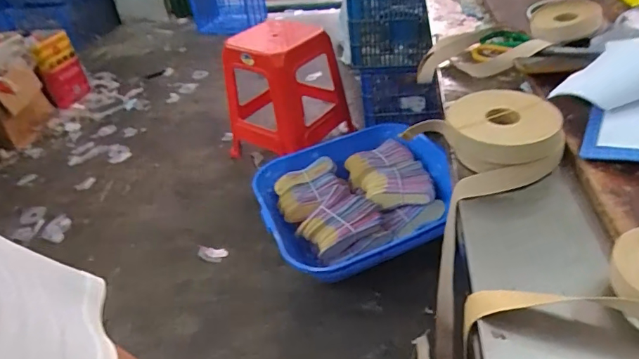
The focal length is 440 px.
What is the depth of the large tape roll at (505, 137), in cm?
52.7
